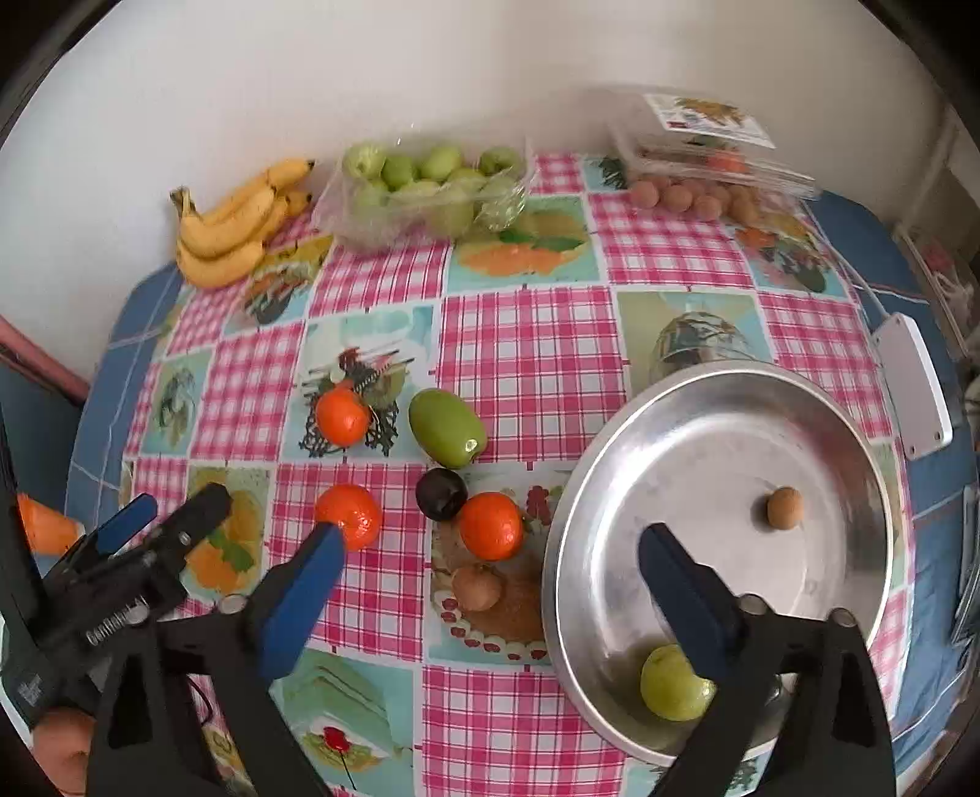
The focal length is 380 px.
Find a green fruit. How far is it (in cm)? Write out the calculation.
Location: (447, 430)
Edges: (423, 449), (467, 404)
Size in the image = √((467 − 423)² + (449 − 404)²) = 63 px
Real size ≈ 3.5 cm
Depth = focal length × real size ÷ size in the image = 380 × 3.5 ÷ 63 = 21.1 cm
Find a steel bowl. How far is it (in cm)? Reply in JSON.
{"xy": [696, 455], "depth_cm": 20.2}
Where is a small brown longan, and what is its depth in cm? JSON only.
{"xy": [784, 507], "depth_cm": 16.4}
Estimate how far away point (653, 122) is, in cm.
20.7
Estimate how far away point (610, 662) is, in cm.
16.8
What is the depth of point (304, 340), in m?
0.29
